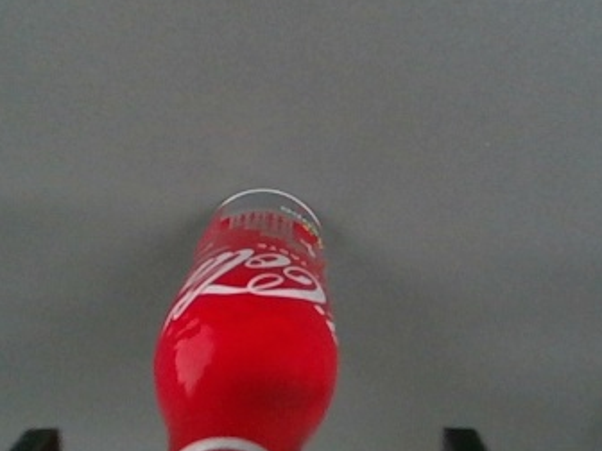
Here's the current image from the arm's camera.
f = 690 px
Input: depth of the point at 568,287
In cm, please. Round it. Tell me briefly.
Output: Seen from the camera, the point at 568,287 lies at a depth of 31 cm.
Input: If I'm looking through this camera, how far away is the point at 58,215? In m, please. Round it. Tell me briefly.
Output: The camera sees the point at 58,215 at a depth of 0.29 m.
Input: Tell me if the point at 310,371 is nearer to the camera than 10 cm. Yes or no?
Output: no
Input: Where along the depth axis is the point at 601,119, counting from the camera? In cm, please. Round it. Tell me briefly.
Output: The range from the camera to the point at 601,119 is 29 cm.
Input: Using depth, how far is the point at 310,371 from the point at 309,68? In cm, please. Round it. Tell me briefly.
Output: The point at 309,68 lies at a distance from the point at 310,371 of about 14 cm.
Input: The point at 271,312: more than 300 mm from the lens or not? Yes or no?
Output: no
